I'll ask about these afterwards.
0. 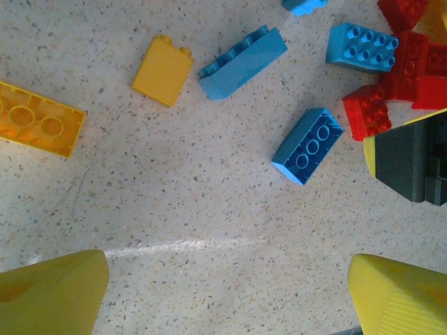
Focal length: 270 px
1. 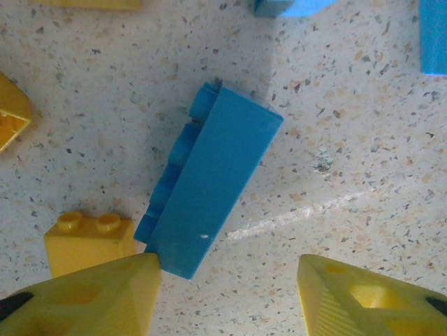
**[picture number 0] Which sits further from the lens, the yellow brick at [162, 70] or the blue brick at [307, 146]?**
The blue brick.

